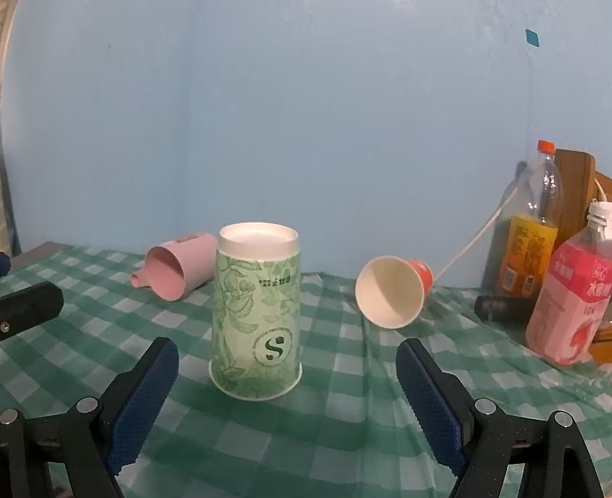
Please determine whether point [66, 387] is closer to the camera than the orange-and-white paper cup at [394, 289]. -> Yes.
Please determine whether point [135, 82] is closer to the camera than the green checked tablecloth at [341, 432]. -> No.
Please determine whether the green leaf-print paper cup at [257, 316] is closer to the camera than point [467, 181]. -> Yes.
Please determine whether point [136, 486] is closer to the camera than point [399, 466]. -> Yes.
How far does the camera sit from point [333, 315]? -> Estimated at 14.9 inches.
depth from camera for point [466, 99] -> 15.6 inches.
